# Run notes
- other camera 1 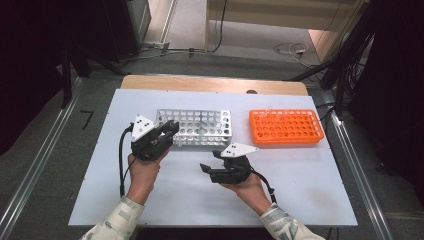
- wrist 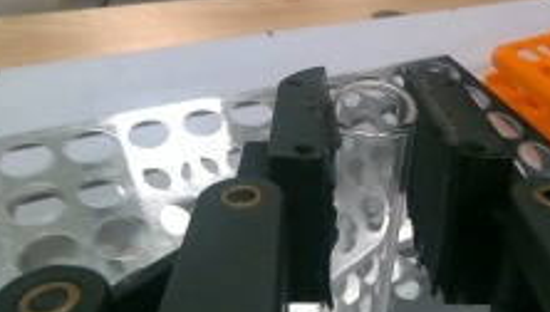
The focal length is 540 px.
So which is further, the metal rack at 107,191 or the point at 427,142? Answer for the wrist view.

As for the metal rack at 107,191 and the point at 427,142, the farther away is the metal rack at 107,191.

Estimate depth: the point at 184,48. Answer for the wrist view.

The estimated depth of the point at 184,48 from the camera is 402mm.

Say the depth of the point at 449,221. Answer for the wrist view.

The point at 449,221 has a depth from the camera of 82mm.

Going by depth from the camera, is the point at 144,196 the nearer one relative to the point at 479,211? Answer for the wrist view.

No

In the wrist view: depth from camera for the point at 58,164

Relative to the camera, the point at 58,164 sits at a depth of 210mm.

